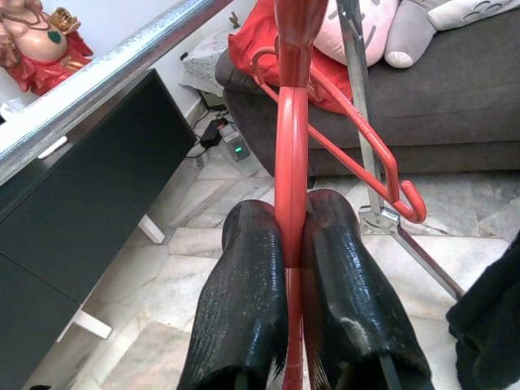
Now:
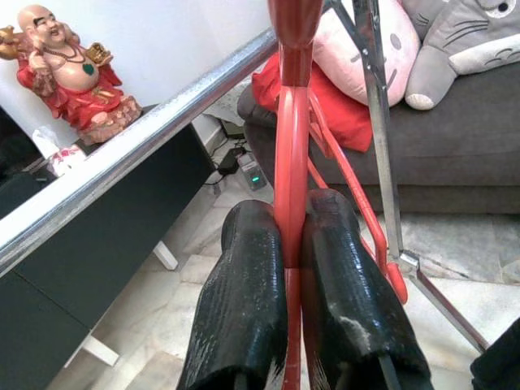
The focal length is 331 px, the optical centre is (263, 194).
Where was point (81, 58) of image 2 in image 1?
[45, 24]
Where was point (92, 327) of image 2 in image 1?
[82, 301]
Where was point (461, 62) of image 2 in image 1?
[440, 16]
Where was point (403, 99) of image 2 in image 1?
[382, 57]
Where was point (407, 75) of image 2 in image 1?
[386, 32]
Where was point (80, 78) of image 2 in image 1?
[47, 47]
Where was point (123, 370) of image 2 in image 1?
[116, 342]
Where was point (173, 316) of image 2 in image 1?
[163, 288]
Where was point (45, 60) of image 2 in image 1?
[5, 27]
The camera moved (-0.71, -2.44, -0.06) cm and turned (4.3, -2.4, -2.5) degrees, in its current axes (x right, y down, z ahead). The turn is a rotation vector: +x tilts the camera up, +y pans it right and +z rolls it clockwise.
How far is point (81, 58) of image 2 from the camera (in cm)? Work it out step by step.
In image 1: (45, 24)
Lens distortion: small
Corrected for the turn = (45, 24) rotated by (-4.3, 2.4, 2.5) degrees = (78, 50)
Disparity in y = 50 - 58 = -8 px, too small to triangulate
Estimated depth ~ 109.4 cm
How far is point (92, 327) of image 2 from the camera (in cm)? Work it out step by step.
In image 1: (82, 301)
Lens distortion: small
Corrected for the turn = (82, 301) rotated by (-4.3, 2.4, 2.5) degrees = (90, 319)
Disparity in y = 319 - 327 = -8 px, too small to triangulate
Estimated depth ~ 94.2 cm
